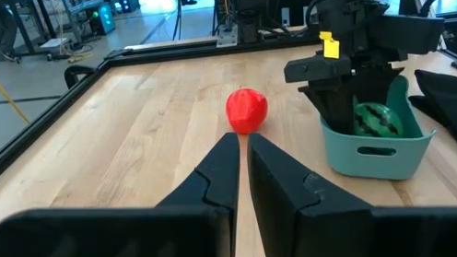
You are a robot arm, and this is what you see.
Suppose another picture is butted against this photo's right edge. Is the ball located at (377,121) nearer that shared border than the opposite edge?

yes

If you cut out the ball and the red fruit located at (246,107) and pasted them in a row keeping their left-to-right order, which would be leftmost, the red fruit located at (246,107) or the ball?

the red fruit

